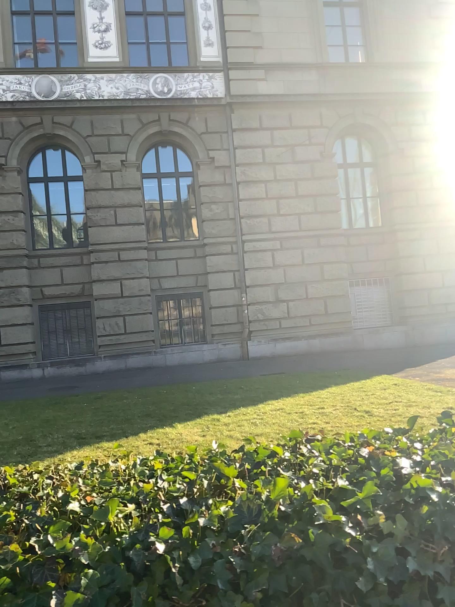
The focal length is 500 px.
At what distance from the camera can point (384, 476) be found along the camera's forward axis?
1539mm

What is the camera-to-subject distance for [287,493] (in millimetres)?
1427

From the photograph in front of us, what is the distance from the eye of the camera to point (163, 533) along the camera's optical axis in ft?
4.15

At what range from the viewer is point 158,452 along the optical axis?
1834 millimetres

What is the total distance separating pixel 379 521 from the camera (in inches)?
52.1

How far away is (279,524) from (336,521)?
6.1 inches

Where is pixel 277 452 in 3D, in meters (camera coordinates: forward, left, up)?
(1.79, -0.18, -0.55)

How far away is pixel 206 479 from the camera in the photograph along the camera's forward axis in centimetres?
157

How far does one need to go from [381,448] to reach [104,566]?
3.07 ft

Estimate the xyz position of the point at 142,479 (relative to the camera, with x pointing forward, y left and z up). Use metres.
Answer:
(1.58, 0.26, -0.57)

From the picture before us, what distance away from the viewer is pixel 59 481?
1641 millimetres

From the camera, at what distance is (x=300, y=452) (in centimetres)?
177

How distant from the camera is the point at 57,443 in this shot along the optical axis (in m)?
4.75

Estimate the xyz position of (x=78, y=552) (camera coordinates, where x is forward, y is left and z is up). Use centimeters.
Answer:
(125, 37, -63)
